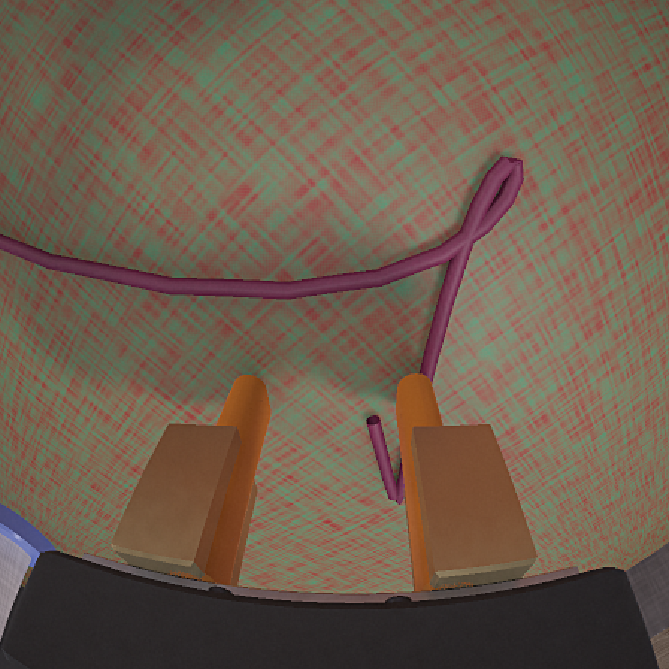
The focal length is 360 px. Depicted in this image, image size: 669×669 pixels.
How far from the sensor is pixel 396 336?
0.124 metres

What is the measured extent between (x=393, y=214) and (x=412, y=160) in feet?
0.059

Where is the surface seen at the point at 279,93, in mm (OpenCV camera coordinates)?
(-17, -70, 88)

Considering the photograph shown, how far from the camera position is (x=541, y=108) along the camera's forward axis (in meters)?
0.086

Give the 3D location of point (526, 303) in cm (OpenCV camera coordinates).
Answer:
(7.0, -1.2, 11.8)

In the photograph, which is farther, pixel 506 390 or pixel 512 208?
pixel 506 390

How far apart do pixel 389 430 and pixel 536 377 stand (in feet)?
0.221

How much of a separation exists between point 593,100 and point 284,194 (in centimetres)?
11.1

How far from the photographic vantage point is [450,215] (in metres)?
0.104

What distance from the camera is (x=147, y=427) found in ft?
0.474

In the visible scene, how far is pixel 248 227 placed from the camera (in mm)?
107

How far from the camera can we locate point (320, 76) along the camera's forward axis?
0.280 ft

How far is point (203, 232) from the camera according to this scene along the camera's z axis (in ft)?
0.350

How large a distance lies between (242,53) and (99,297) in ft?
0.320

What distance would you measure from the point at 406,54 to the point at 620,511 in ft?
1.059

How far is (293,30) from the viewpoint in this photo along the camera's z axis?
7.8cm

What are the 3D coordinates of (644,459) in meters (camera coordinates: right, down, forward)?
(0.207, 0.079, 0.165)

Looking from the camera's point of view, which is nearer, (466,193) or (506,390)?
(466,193)

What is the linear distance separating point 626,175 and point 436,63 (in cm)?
8.0

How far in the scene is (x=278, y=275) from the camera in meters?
0.114
